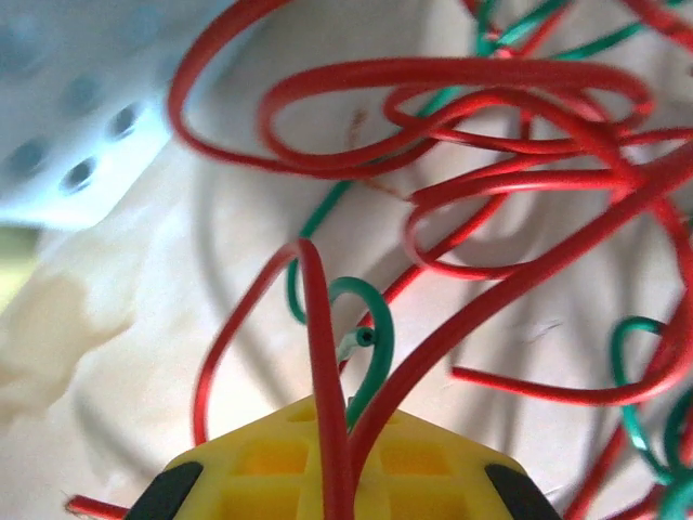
Give the depth of the point at 400,180 relative to the camera.
[A] 11.0 centimeters
[B] 6.5 centimeters
=> [A]
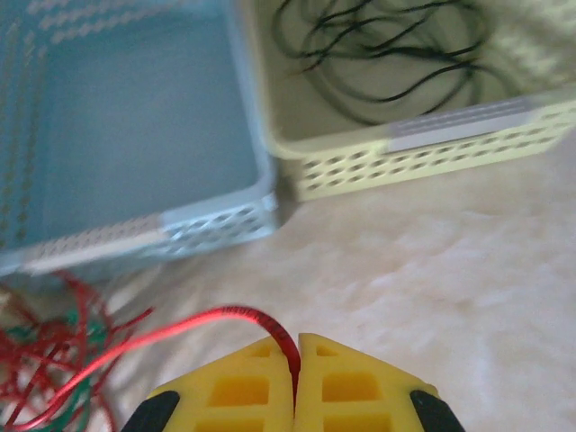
Give the depth of the point at 203,108 relative to the camera.
[A] 68.5 centimeters
[B] 15.3 centimeters
[C] 144.8 centimeters
[D] 32.4 centimeters
=> [D]
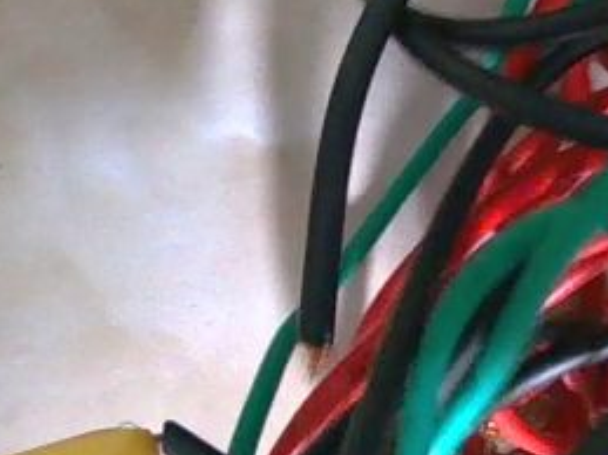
Give the depth of the point at 304,127 relative to the camera.
[A] 27.2 centimeters
[B] 12.9 centimeters
=> [B]
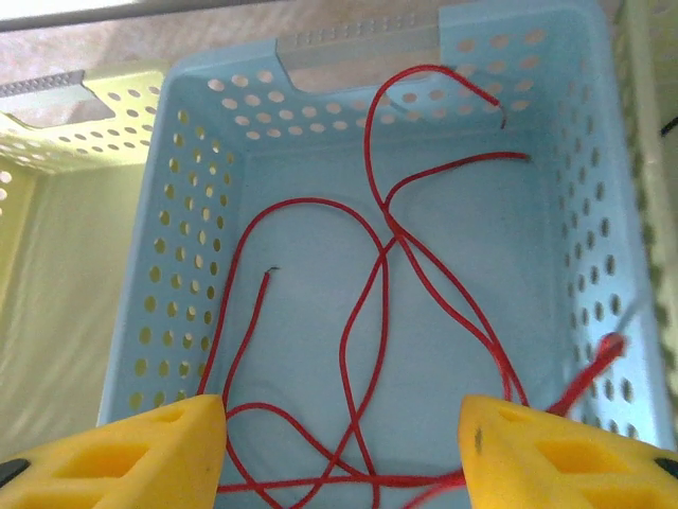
Give the depth of the point at 45,158 relative to the camera.
[A] 16.4 centimeters
[B] 32.5 centimeters
=> [B]
